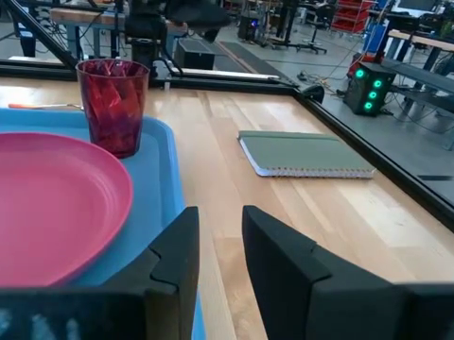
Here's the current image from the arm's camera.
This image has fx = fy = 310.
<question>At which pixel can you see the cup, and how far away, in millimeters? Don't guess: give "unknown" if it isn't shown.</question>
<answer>(113, 104), 367 mm</answer>
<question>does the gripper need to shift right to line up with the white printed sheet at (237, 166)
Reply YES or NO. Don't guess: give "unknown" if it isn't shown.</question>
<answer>unknown</answer>
